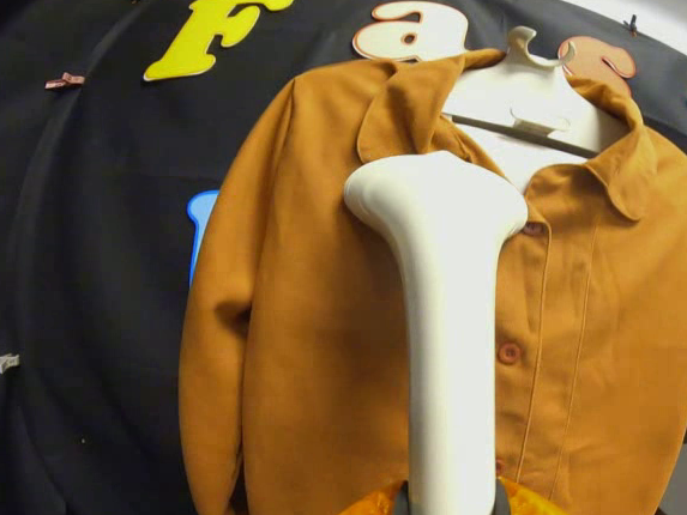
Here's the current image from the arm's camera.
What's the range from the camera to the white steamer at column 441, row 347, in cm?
11.9 cm.
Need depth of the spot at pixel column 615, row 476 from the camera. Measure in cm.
20.2 cm.
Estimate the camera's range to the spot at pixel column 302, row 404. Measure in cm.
24.3 cm.
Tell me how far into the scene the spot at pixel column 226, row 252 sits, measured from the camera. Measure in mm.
266 mm.
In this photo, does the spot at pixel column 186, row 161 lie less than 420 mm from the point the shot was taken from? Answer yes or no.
No.
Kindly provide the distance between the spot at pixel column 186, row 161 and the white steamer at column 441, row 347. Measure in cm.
67.7 cm.
